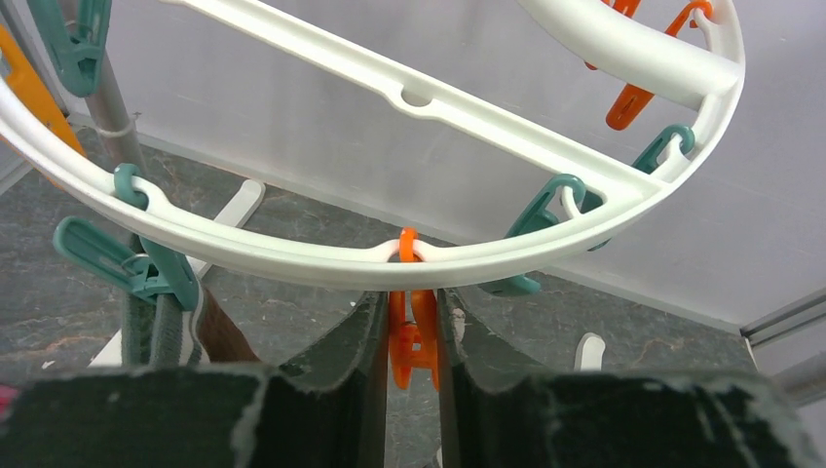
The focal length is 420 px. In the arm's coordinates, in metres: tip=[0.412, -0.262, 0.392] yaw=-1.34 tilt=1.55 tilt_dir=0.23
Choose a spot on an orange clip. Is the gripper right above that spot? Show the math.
Orange clip: pixel (411, 335)
Where the gripper would land: below the image
Error right in the image: about -0.001 m
Error up in the image: about -0.019 m (measured in the arm's xy plane; from this camera angle, the point appears above the landing spot)
Image right, in the arm's axes = (cos(yaw), sin(yaw)) = (cos(-1.34), sin(-1.34)) = (0.229, -0.973)
Image up, in the arm's axes = (-sin(yaw), cos(yaw)) = (0.973, 0.229)
Move = error right * image right + error up * image up = -0.001 * (0.229, -0.973) + (-0.019) * (0.973, 0.229) = (-0.019, -0.003) m
New position = tip + move = (0.412, -0.262) + (-0.019, -0.003) = (0.393, -0.265) m
Distance to move = sqrt((-0.019)^2 + (-0.003)^2) = 0.019 m
Lined up (within 0.02 m)? 0.019 < 0.02, so yes
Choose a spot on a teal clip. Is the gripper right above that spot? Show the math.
Teal clip: pixel (517, 287)
Where the gripper would land: below the image
Error right in the image: about 0.043 m
Error up in the image: about 0.009 m
Image right, in the arm's axes = (cos(yaw), sin(yaw)) = (cos(-1.34), sin(-1.34)) = (0.229, -0.973)
Image up, in the arm's axes = (-sin(yaw), cos(yaw)) = (0.973, 0.229)
Move = error right * image right + error up * image up = 0.043 * (0.229, -0.973) + 0.009 * (0.973, 0.229) = (0.019, -0.040) m
New position = tip + move = (0.412, -0.262) + (0.019, -0.040) = (0.431, -0.302) m
Distance to move = sqrt(0.019^2 + (-0.040)^2) = 0.044 m
Lined up (within 0.02 m)? 0.044 >= 0.02, so no
